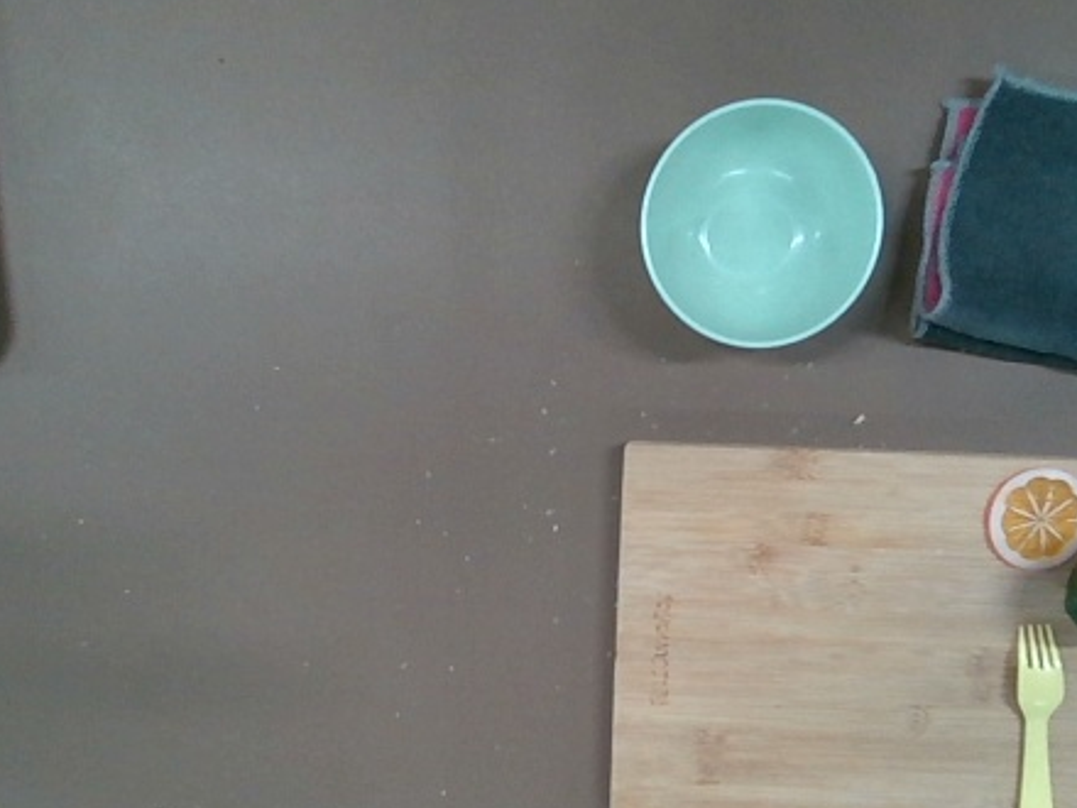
- Tell me how far into the scene the green bowl at 760,226 sits, measured from the camera. I need it in cm.
= 50.7
- How far apart are the orange slice at 1043,510 and the cutting board at 821,608 in real space, point to point, in cm?
= 13.3
- gripper aperture needed for the green bowl at 760,226, in cm?
= 11.8
